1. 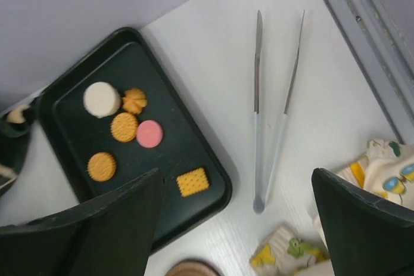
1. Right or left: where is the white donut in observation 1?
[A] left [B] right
A
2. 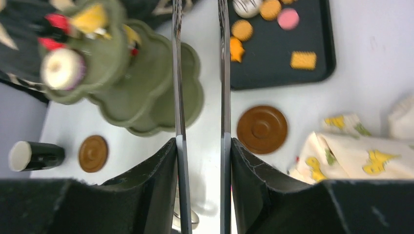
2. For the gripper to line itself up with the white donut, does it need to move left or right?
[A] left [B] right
A
